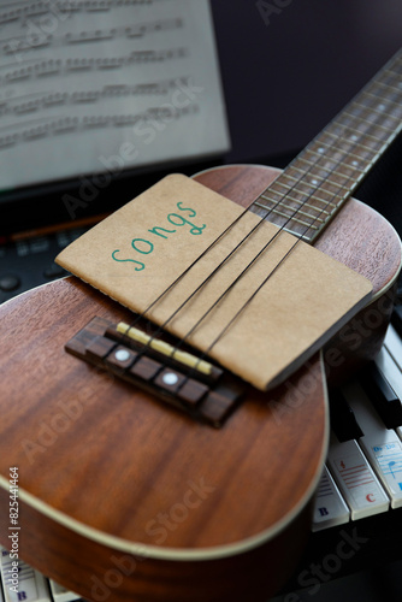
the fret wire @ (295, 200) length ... 1.7 in
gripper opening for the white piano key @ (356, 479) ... 0.8 in
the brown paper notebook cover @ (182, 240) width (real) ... 3.0 in
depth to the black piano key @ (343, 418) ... 21.8 in
